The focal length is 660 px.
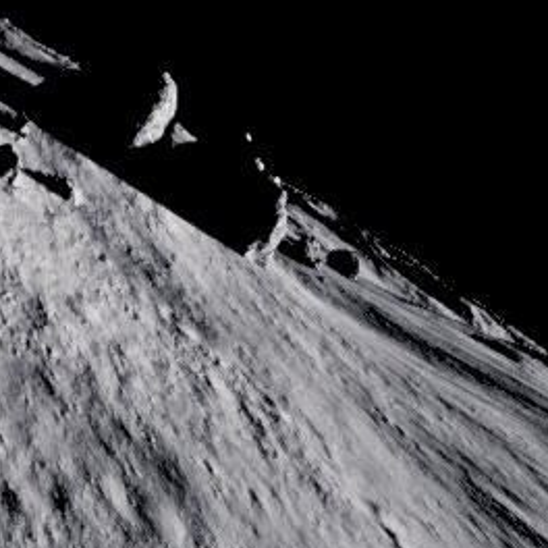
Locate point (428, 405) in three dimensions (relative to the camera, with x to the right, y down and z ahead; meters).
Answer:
(8.49, 7.41, 43.93)

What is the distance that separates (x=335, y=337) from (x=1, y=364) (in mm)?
32583

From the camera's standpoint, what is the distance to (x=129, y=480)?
1417cm

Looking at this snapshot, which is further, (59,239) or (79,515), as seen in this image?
(59,239)

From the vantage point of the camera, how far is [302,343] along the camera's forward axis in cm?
3724

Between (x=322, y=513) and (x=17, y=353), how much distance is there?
9.93 m

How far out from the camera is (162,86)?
1533 inches

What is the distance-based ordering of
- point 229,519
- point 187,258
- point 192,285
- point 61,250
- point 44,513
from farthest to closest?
point 187,258, point 192,285, point 61,250, point 229,519, point 44,513

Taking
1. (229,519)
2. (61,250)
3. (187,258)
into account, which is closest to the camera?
(229,519)

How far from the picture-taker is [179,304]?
28.5 m

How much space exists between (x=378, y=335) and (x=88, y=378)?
66.3 metres

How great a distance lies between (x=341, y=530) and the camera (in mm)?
20112

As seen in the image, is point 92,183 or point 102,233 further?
point 92,183

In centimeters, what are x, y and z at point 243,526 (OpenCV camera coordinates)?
(-88, 560, 1624)

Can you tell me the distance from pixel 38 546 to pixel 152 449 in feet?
18.4

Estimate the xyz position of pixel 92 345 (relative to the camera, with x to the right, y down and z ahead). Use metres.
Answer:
(-5.16, 2.00, 18.50)

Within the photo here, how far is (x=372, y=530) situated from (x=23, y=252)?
13.2 metres

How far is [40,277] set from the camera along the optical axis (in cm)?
1971

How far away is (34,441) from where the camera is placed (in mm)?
12720

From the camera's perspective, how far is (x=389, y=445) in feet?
102

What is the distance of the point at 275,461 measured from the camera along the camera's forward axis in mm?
21102

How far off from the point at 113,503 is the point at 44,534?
227 centimetres

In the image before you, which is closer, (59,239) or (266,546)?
(266,546)
